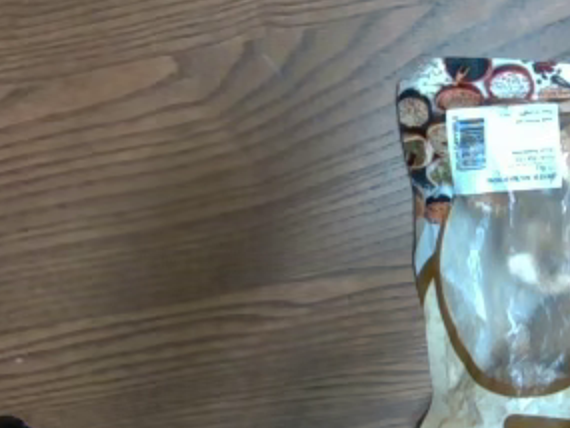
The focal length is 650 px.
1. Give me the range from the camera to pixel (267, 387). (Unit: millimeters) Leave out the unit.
333
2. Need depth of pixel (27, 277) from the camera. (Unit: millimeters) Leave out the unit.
347
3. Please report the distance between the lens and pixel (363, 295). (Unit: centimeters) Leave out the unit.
32.3
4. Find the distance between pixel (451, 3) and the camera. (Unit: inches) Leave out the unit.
12.2
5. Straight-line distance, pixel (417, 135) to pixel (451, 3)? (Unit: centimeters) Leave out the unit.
6.8
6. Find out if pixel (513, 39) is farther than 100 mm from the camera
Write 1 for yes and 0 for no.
1
